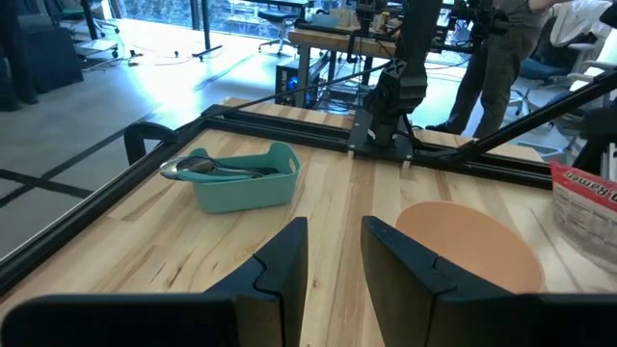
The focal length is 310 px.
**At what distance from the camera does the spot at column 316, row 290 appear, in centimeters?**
That's 35.0 centimeters.

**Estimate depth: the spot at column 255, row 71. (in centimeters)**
Roughly 388.3 centimeters from the viewpoint.

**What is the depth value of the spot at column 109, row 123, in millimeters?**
Around 2519 millimeters.

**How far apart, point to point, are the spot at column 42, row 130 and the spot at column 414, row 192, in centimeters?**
Estimated: 287.8 centimeters.

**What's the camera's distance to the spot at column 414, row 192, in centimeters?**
I'd estimate 53.0 centimeters.

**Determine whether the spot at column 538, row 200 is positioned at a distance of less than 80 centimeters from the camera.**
Yes

